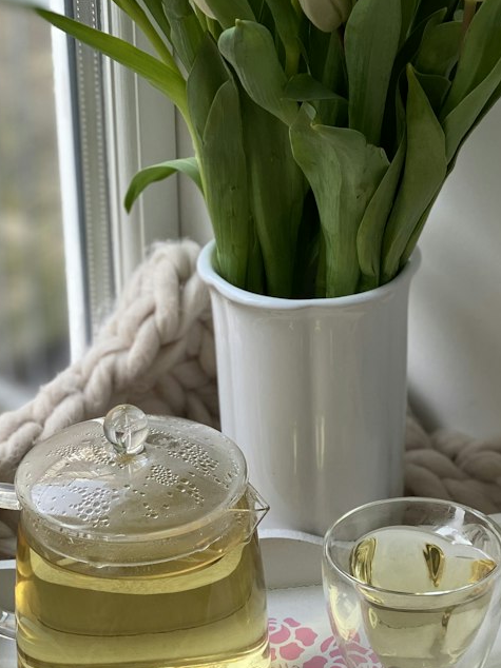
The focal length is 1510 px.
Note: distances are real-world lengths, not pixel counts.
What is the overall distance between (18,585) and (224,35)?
267mm

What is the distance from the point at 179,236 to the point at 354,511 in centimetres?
34

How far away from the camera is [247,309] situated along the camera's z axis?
0.78 meters

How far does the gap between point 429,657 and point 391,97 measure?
0.90ft

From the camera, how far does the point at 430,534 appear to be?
29.5 inches

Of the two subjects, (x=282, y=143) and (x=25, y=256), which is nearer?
(x=282, y=143)

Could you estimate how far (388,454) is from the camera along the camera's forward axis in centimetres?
83

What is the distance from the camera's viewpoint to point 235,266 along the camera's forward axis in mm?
793

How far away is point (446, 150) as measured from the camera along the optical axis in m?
0.72

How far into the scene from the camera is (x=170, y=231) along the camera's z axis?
102cm

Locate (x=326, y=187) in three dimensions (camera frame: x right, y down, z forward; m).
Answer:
(0.04, -0.07, 0.73)

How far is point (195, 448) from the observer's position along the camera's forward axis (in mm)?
704

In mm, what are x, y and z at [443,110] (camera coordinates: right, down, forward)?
(93, -108, 732)

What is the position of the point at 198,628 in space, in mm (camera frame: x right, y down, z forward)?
(-23, 132, 673)

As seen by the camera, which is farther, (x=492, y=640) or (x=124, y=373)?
(x=124, y=373)

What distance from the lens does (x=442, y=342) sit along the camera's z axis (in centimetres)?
93

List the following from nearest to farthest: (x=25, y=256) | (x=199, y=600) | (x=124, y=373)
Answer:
(x=199, y=600) < (x=124, y=373) < (x=25, y=256)

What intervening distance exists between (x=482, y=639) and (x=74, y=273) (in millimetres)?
446

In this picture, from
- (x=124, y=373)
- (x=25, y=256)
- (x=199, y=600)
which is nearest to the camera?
(x=199, y=600)

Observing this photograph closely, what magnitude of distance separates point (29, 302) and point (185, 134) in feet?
4.33

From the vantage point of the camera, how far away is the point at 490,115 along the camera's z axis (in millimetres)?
848

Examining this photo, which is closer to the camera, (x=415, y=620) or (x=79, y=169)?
(x=415, y=620)

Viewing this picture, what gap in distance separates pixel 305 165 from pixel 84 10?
10.8 inches
